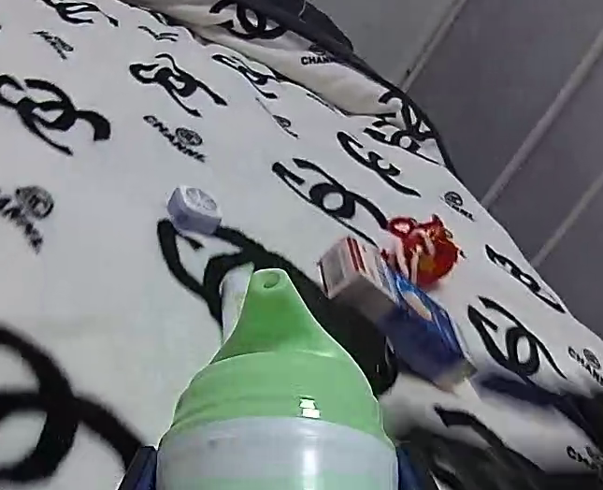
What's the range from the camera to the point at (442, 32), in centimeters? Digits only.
257.7
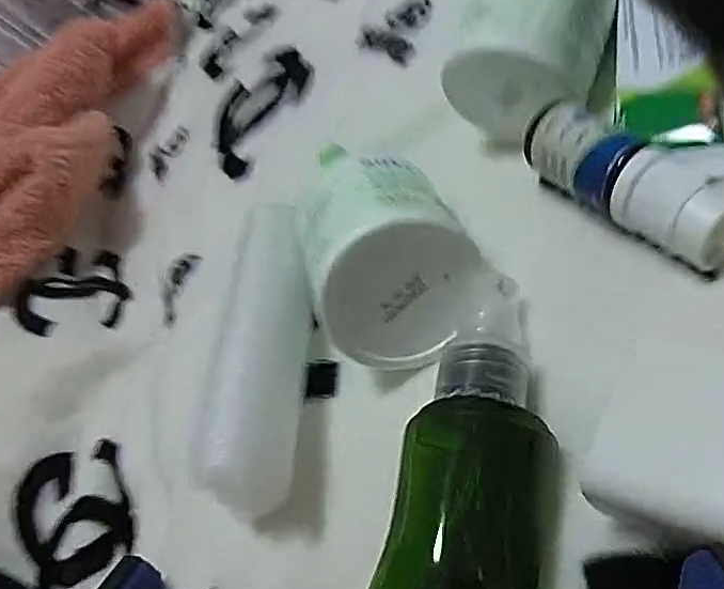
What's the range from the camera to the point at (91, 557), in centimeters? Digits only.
26.2
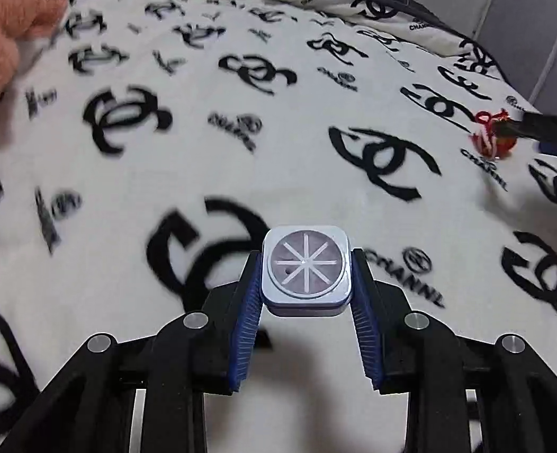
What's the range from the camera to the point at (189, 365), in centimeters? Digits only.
7.0
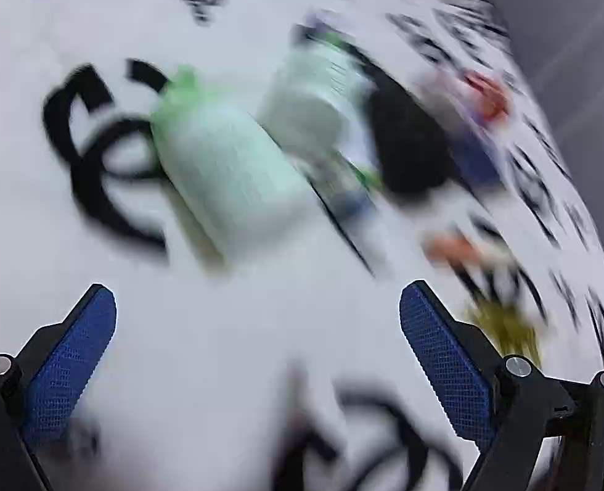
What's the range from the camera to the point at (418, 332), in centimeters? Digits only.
10.6
